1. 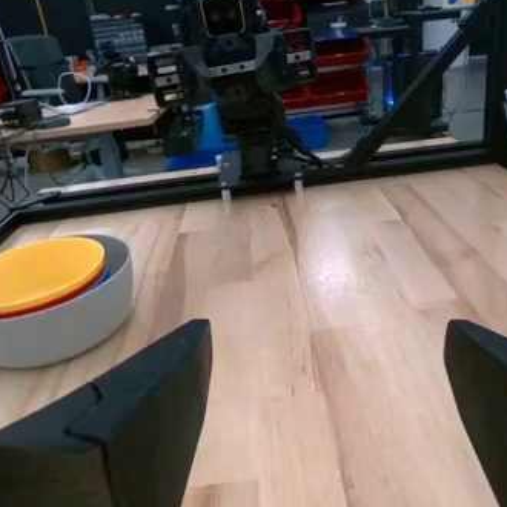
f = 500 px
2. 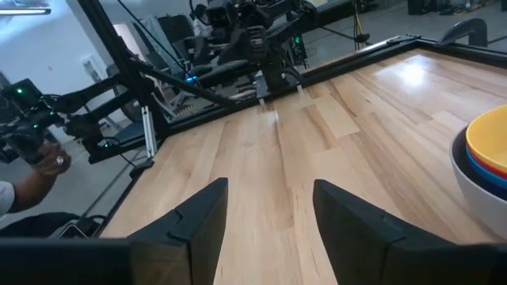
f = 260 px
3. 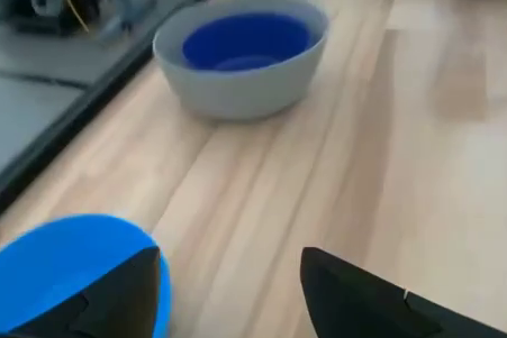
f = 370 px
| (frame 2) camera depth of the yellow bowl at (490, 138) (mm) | 226 |
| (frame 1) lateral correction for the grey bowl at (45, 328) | left |
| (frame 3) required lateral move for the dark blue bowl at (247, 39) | right |
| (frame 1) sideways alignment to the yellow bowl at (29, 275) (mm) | left 237 |
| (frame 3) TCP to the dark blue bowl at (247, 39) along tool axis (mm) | 309 |
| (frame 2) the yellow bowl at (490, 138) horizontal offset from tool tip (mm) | right 203 |
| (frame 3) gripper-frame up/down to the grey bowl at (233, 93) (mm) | up 38 |
